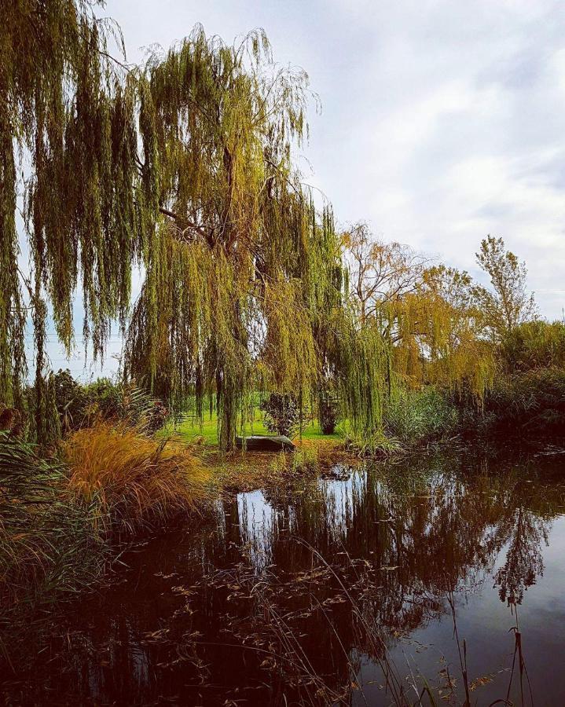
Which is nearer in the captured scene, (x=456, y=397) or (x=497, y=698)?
(x=497, y=698)

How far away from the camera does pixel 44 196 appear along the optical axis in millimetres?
2705

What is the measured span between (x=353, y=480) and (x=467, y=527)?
308 cm

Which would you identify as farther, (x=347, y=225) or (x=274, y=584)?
(x=347, y=225)

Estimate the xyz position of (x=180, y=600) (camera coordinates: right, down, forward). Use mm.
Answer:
(-718, 1737, 3406)

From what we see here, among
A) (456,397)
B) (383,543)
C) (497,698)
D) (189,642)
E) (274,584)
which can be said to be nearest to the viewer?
(497,698)

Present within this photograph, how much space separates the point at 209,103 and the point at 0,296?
3.55 meters

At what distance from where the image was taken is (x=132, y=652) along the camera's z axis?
271 centimetres

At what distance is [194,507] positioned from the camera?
5.45 meters

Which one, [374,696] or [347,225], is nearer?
[374,696]

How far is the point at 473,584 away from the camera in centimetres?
353

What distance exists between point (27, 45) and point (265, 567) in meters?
3.79

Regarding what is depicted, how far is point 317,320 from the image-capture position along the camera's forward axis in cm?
662

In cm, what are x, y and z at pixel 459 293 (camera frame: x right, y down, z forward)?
(718, -244, 1967)

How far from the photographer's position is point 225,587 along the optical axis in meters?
3.58

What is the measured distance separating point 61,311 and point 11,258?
439 millimetres

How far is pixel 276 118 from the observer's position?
20.0 feet

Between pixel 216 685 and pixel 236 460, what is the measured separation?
657cm

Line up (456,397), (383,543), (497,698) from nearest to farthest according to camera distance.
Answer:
(497,698), (383,543), (456,397)

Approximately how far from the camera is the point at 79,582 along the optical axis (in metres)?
3.33

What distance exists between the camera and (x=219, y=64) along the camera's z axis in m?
5.15

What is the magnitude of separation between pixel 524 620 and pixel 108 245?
346 cm

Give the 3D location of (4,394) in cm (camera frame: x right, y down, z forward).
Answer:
(-143, 21, 249)
